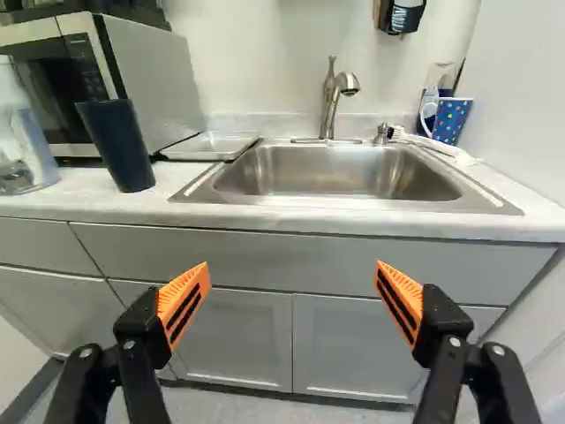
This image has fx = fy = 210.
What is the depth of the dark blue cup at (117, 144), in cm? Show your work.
True size ≈ 16.5 cm
Edges: (102, 101), (134, 191)
Size in pixels = sqrt((134 - 102)^2 + (191 - 101)^2) = 96 px
Depth = focal length * true size / size in pixels = 210 * 16.5 / 96 = 36.1 cm
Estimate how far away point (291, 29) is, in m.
0.70
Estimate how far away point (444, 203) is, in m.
0.38
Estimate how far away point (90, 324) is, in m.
0.66
